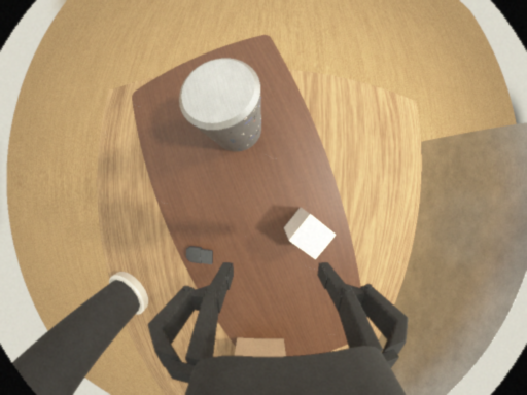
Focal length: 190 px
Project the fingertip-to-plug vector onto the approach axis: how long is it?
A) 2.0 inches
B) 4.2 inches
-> B) 4.2 inches
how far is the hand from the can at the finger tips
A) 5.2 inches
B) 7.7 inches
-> A) 5.2 inches
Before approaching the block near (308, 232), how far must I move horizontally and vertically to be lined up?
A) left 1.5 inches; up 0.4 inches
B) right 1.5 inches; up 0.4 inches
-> B) right 1.5 inches; up 0.4 inches
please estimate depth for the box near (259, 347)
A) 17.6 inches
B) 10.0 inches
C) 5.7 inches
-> B) 10.0 inches
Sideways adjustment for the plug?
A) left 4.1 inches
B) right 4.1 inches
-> A) left 4.1 inches
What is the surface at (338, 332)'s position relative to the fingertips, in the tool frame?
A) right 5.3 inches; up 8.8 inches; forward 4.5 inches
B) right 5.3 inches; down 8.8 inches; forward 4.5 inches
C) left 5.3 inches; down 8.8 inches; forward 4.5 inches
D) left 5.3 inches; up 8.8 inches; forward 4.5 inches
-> B) right 5.3 inches; down 8.8 inches; forward 4.5 inches
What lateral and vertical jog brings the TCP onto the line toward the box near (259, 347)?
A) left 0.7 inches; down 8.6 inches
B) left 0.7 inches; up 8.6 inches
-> A) left 0.7 inches; down 8.6 inches
